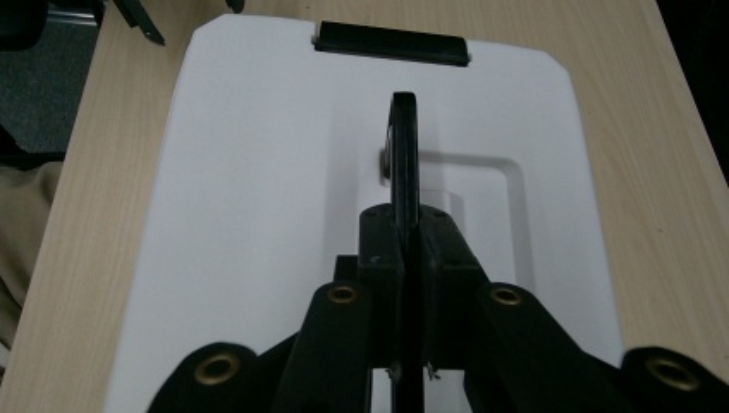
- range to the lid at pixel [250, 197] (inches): 4.8
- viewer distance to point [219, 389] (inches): 1.9
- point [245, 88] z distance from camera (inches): 5.5
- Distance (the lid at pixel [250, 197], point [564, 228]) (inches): 4.7
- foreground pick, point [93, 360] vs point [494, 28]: point [93, 360]
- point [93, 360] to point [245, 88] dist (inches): 9.4
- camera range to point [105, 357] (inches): 10.2
